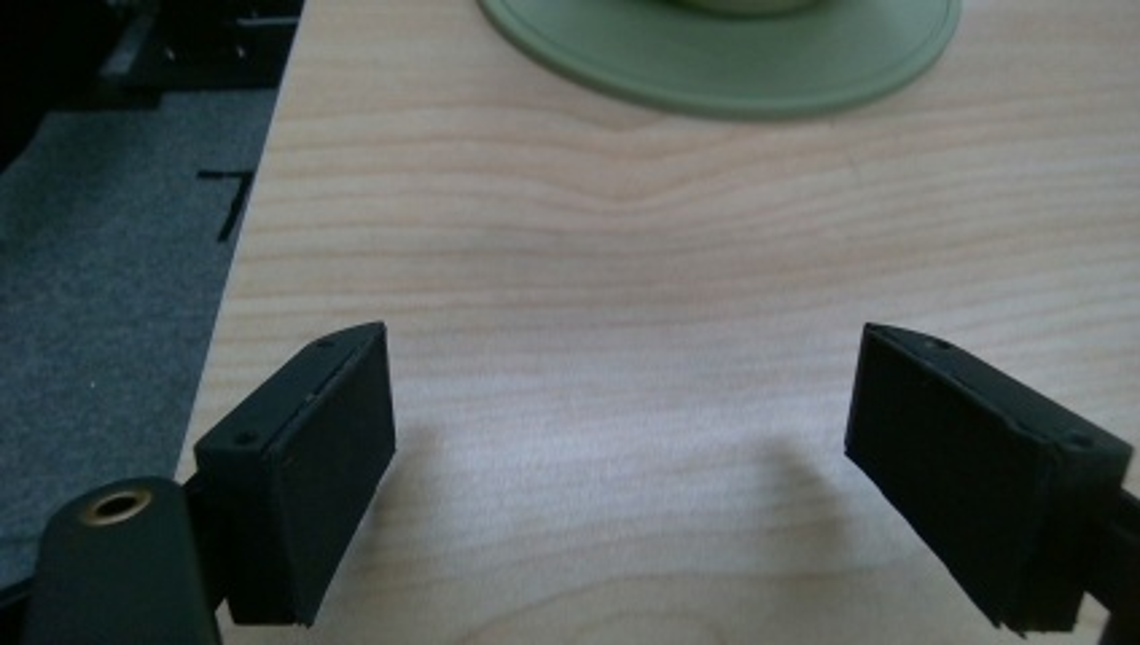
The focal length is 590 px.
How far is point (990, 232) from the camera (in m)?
0.137
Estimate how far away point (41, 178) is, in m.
0.995
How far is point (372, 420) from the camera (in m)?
0.084
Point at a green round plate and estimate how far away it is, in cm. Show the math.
Pixel: (810, 60)
Opposite edges: (539, 59), (934, 59)
Apparent size = 934 − 539 = 395 px
True size ≈ 11.3 cm
Distance from the camera = focal length × true size / apparent size = 590 × 11.3 / 395 = 16.9 cm
